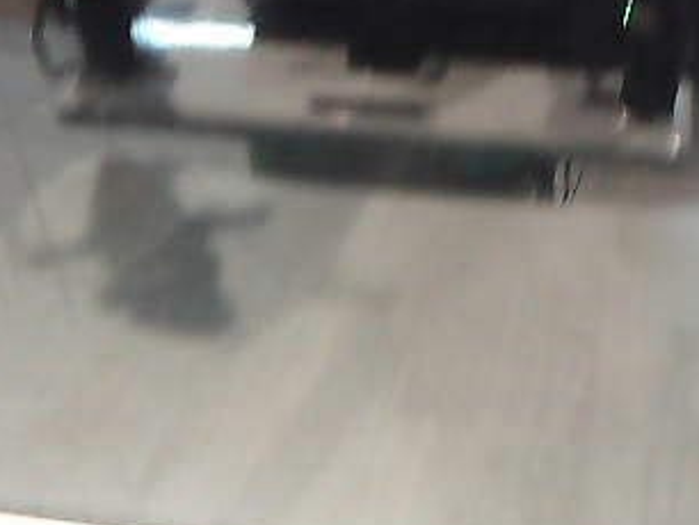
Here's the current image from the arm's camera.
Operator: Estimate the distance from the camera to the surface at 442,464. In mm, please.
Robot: 642 millimeters
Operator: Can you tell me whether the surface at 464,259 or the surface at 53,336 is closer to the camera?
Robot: the surface at 464,259
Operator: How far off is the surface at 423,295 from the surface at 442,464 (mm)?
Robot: 128 millimeters
